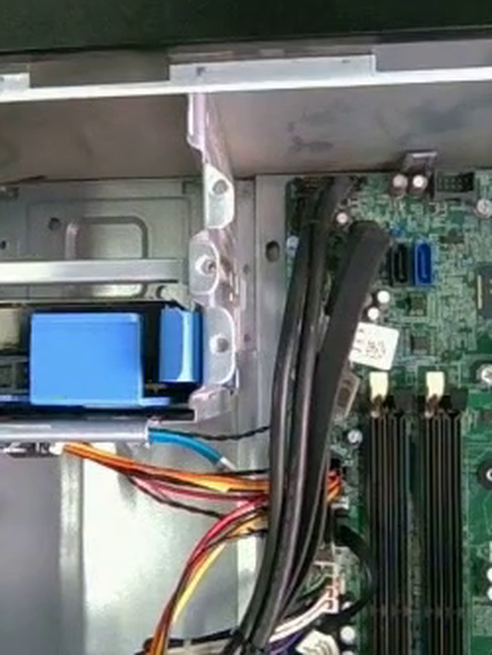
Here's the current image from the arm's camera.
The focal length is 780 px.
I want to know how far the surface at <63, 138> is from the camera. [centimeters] 27.6
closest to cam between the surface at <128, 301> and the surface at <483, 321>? surface at <128, 301>
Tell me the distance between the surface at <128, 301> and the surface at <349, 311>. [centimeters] 8.9
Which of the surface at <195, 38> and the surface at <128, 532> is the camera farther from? surface at <128, 532>
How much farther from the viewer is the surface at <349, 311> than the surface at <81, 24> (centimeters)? 8.1
